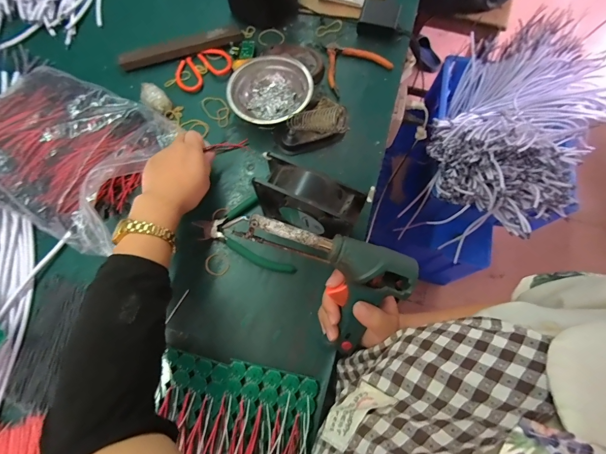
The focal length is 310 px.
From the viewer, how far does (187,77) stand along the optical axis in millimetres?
523

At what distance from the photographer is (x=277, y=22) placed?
555mm

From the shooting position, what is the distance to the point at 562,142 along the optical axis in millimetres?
861

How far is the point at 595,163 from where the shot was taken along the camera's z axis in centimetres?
143.7

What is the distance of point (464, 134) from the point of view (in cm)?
71.6

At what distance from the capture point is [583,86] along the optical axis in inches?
35.46

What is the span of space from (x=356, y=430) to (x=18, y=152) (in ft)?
1.72

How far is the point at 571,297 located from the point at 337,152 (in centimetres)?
32.5

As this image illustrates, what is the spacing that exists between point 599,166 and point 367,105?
1.58 meters

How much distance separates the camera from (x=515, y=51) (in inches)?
36.54

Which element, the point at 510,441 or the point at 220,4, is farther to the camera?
the point at 220,4

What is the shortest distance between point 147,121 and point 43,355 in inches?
13.36

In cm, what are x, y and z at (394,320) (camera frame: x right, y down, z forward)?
(9.7, 10.0, 32.6)

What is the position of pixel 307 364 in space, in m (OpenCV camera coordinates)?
(0.005, 0.167, 0.368)

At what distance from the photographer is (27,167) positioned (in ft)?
1.33

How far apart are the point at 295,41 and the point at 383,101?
0.21m

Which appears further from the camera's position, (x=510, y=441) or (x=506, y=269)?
(x=506, y=269)

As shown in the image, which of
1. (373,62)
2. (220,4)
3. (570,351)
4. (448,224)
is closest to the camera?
(570,351)

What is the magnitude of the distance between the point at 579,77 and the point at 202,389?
1250 millimetres

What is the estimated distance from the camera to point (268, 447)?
33.6 centimetres

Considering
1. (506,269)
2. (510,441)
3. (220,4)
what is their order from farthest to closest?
(506,269) > (220,4) > (510,441)

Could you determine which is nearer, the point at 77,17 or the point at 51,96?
the point at 51,96

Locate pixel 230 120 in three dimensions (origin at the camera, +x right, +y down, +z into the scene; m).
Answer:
(-0.117, -0.171, 0.492)
